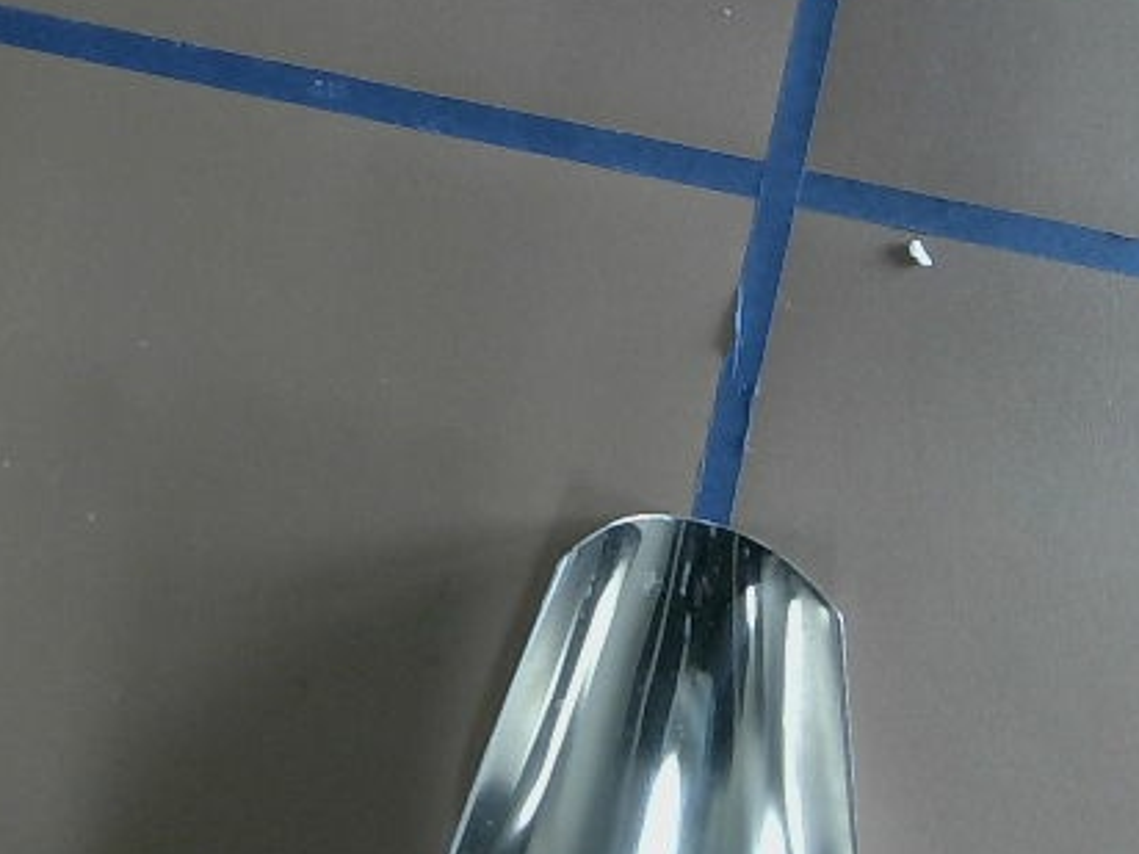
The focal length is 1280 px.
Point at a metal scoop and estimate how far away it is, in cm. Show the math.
Pixel: (656, 816)
Edge pixels: (490, 746), (847, 746)
Size in pixels = 847 − 490 = 357 px
Real size ≈ 8.7 cm
Distance from the camera = focal length × real size / size in pixels = 1280 × 8.7 / 357 = 31.2 cm
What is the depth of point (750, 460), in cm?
32.7
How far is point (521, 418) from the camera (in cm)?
32.9
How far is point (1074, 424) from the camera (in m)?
0.327
